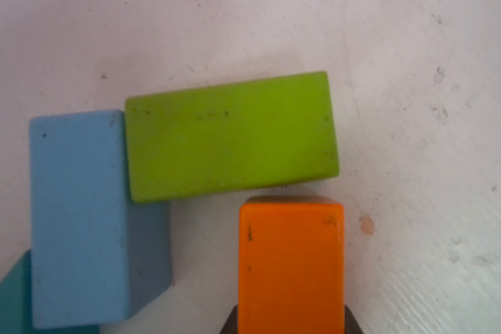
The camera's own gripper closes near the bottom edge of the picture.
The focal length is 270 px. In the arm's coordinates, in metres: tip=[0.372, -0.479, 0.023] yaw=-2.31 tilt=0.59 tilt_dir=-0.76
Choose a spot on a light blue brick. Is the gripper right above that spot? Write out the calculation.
Light blue brick: at (100, 261)
Where the gripper would land: (287, 319)
Error right in the picture ≈ -0.053 m
Error up in the picture ≈ 0.024 m
Picture right, in the arm's axes = (cos(yaw), sin(yaw)) = (cos(-2.31), sin(-2.31)) = (-0.674, -0.739)
Picture up, in the arm's axes = (-sin(yaw), cos(yaw)) = (0.739, -0.674)
Move = error right × picture right + error up × picture up = -0.053 × (-0.674, -0.739) + 0.024 × (0.739, -0.674) = (0.053, 0.023) m
New position = tip + move = (0.372, -0.479) + (0.053, 0.023) = (0.425, -0.456) m
Distance to move = √(0.053² + 0.023²) = 0.058 m
Lined up (within 0.02 m)? 0.058 ≥ 0.02, so no
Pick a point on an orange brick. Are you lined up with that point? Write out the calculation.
Orange brick: at (292, 230)
Where the gripper would land: (287, 319)
Error right in the picture ≈ 0.001 m
Error up in the picture ≈ 0.032 m
Picture right, in the arm's axes = (cos(yaw), sin(yaw)) = (cos(-2.31), sin(-2.31)) = (-0.674, -0.739)
Picture up, in the arm's axes = (-sin(yaw), cos(yaw)) = (0.739, -0.674)
Move = error right × picture right + error up × picture up = 0.001 × (-0.674, -0.739) + 0.032 × (0.739, -0.674) = (0.023, -0.022) m
New position = tip + move = (0.372, -0.479) + (0.023, -0.022) = (0.395, -0.501) m
Distance to move = √(0.023² + (-0.022)²) = 0.032 m
Lined up (within 0.02 m)? 0.032 ≥ 0.02, so no
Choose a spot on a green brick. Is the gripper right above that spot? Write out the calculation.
Green brick: at (244, 135)
Where the gripper would land: (287, 319)
Error right in the picture ≈ -0.012 m
Error up in the picture ≈ 0.056 m
Picture right, in the arm's axes = (cos(yaw), sin(yaw)) = (cos(-2.31), sin(-2.31)) = (-0.674, -0.739)
Picture up, in the arm's axes = (-sin(yaw), cos(yaw)) = (0.739, -0.674)
Move = error right × picture right + error up × picture up = -0.012 × (-0.674, -0.739) + 0.056 × (0.739, -0.674) = (0.049, -0.029) m
New position = tip + move = (0.372, -0.479) + (0.049, -0.029) = (0.421, -0.508) m
Distance to move = √(0.049² + (-0.029)²) = 0.057 m
Lined up (within 0.02 m)? 0.057 ≥ 0.02, so no
